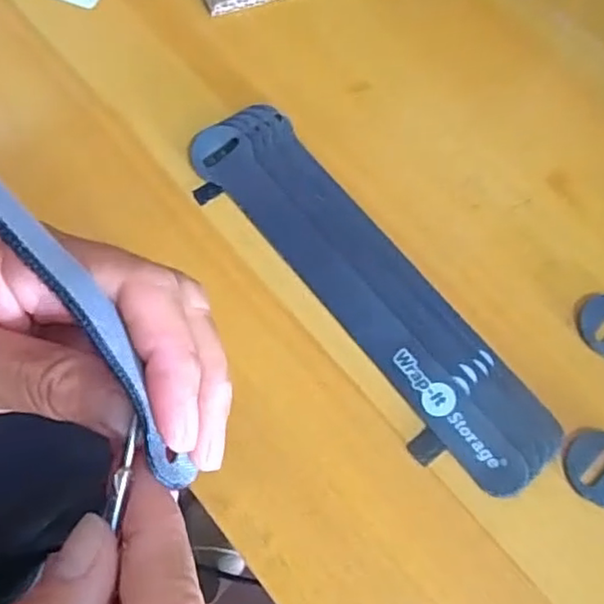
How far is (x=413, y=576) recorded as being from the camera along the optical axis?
230mm

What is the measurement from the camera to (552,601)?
228mm

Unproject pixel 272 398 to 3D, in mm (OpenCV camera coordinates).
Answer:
(-12, 38, 253)

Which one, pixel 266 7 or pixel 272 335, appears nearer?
pixel 272 335

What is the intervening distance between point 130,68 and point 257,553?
235mm

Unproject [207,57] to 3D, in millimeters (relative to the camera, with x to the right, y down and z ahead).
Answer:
(-48, -123, 323)

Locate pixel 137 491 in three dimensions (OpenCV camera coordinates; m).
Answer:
(-0.042, 0.048, 0.162)

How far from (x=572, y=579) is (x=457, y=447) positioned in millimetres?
60

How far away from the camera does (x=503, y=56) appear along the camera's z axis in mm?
335

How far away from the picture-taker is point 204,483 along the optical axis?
0.24 metres

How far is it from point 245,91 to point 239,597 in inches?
23.65

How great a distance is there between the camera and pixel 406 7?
1.134 feet

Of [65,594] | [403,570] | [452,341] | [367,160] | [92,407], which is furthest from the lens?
[367,160]

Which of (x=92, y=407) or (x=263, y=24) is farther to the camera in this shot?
(x=263, y=24)

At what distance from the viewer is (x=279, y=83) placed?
318mm

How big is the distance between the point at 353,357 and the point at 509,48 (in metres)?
0.19

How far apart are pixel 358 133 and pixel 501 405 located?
5.83 inches

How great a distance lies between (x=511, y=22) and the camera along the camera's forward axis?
342mm

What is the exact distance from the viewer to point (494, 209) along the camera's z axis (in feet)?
1.02

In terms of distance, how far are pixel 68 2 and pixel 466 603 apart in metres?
0.34

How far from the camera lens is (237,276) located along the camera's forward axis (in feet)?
0.90

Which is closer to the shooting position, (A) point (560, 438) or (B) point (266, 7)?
(A) point (560, 438)

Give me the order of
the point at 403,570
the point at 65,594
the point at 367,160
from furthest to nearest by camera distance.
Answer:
1. the point at 367,160
2. the point at 403,570
3. the point at 65,594
